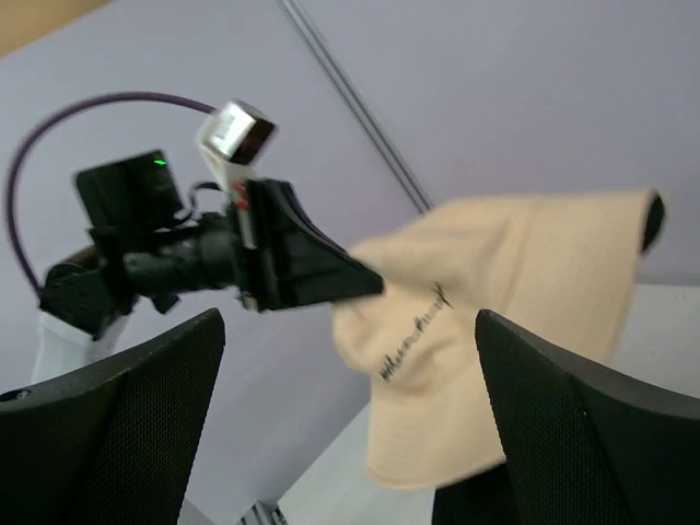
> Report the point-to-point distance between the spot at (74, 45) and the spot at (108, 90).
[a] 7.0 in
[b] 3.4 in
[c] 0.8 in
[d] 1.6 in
[b] 3.4 in
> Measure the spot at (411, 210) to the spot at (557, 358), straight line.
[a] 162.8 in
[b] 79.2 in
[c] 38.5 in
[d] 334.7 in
[c] 38.5 in
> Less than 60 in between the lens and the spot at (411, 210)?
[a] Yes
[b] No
[a] Yes
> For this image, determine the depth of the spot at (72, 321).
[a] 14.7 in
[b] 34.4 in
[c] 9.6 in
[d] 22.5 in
[a] 14.7 in
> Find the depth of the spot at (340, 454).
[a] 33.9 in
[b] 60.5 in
[a] 33.9 in
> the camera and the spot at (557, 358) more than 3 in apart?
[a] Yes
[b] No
[a] Yes
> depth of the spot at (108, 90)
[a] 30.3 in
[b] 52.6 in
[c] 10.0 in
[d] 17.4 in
[a] 30.3 in
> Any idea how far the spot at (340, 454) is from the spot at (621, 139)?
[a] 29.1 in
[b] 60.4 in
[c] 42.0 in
[a] 29.1 in
